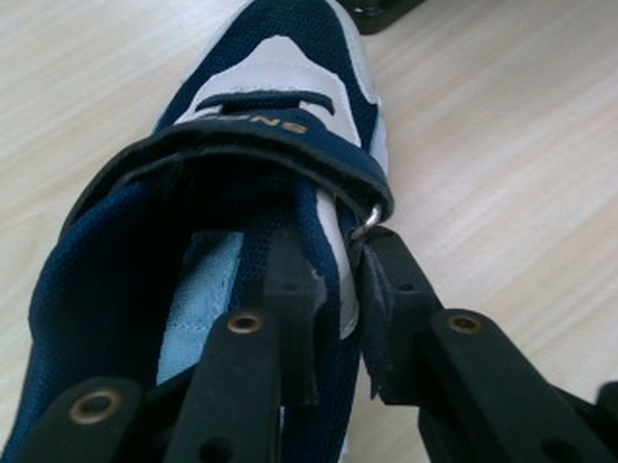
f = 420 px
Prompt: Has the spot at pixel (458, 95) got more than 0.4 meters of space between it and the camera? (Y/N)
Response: N.

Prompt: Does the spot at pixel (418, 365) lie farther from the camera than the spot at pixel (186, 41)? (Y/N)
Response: N.

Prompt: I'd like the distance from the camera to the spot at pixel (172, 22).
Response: 0.219 meters.

